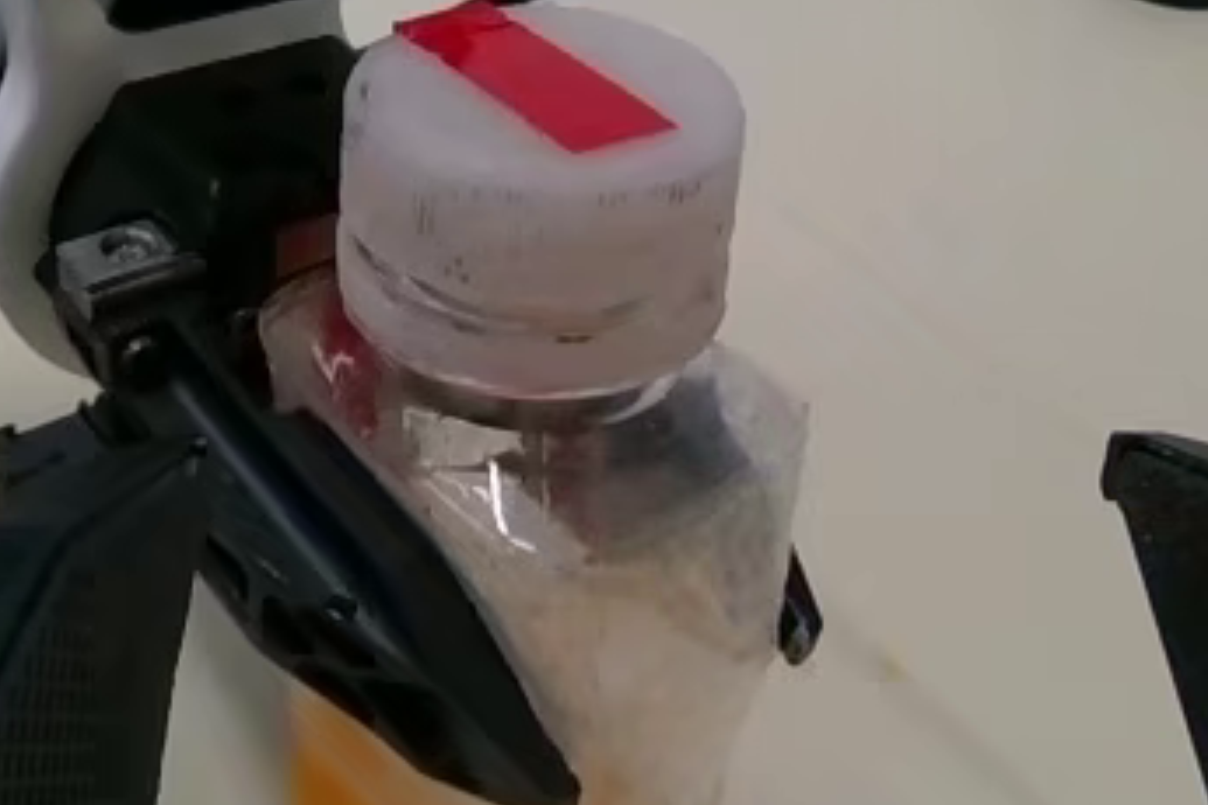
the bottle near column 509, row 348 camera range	13.9cm
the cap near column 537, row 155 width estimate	4.0cm
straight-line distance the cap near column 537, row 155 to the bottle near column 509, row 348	2.0cm
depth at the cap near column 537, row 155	13.4cm
